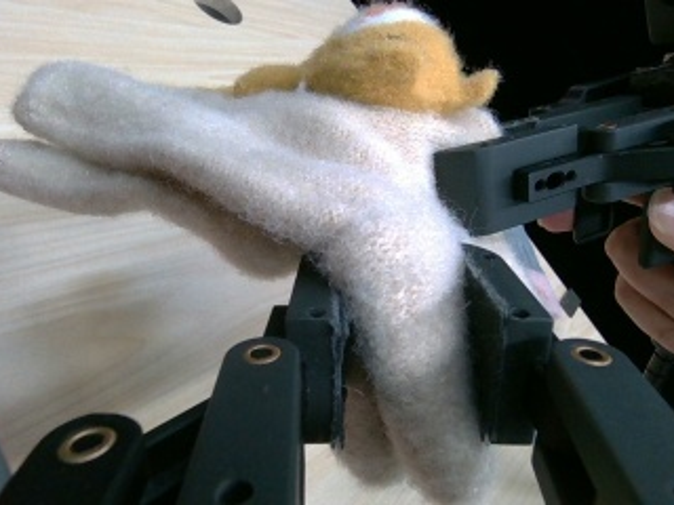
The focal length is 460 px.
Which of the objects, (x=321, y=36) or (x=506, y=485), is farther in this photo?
(x=321, y=36)

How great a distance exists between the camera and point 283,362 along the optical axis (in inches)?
2.62

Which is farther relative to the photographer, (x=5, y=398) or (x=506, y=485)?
(x=506, y=485)

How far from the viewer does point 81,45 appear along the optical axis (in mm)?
320

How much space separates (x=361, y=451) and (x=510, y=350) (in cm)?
4.3

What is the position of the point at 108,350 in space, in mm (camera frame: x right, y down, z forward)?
(-112, 48, 229)

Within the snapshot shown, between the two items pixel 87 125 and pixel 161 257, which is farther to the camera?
pixel 161 257

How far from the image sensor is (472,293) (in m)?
0.086

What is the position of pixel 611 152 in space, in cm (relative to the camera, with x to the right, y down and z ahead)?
(7.3, -2.7, 11.8)

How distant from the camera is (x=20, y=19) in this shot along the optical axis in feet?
0.997

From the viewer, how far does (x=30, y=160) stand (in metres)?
0.108

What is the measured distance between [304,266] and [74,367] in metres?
0.176

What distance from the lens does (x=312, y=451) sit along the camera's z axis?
0.257 m

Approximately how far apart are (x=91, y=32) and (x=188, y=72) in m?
0.068

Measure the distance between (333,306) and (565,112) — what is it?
0.115 meters

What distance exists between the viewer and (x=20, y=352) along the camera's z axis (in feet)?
0.686

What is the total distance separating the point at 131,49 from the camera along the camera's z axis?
1.132ft

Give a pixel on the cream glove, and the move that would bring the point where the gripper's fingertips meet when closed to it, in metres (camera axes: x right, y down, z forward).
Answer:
[333, 198], offset (-0.015, -0.018, -0.024)
